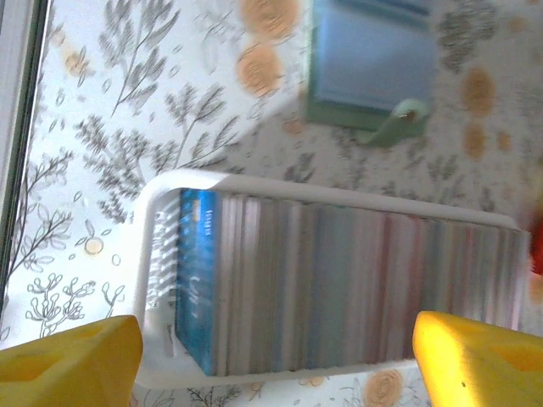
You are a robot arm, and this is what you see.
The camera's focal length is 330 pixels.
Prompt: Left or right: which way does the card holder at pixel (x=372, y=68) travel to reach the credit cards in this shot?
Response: Left.

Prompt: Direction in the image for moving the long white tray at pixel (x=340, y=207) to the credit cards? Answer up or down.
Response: Down.

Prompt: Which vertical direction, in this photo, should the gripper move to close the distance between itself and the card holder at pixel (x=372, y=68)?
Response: Up.

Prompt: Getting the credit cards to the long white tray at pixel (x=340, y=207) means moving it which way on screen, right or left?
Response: Right.

